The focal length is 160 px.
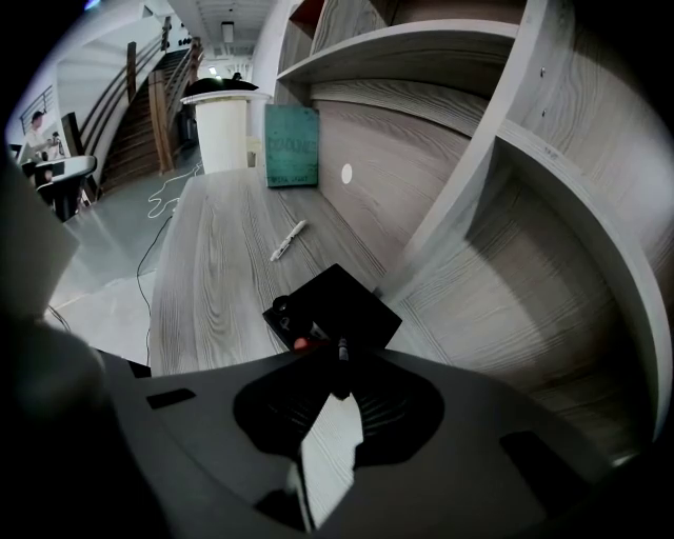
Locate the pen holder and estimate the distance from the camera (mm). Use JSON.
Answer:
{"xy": [335, 308], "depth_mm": 133}

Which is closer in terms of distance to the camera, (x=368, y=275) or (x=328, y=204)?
(x=368, y=275)

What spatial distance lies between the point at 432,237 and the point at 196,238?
1.395 feet

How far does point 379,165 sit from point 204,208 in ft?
1.47

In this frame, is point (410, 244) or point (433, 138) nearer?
point (410, 244)

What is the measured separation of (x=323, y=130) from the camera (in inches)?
15.36

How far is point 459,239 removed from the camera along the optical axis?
0.554 ft

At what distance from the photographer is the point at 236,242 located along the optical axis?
0.973 ft

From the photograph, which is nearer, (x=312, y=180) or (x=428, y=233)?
(x=428, y=233)

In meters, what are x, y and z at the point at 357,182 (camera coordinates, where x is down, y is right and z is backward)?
(-0.199, 0.037, -0.342)

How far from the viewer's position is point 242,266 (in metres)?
0.27

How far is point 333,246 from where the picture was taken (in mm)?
353

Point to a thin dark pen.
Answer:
[342,351]

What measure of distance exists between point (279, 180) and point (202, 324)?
441 mm

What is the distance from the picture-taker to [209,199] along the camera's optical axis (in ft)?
1.19

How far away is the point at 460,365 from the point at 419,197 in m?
0.30

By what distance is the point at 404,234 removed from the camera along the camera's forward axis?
0.27 meters

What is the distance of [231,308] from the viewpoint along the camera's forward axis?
0.22 meters

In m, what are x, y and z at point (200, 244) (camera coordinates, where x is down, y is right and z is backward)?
(-0.050, -0.298, -0.270)
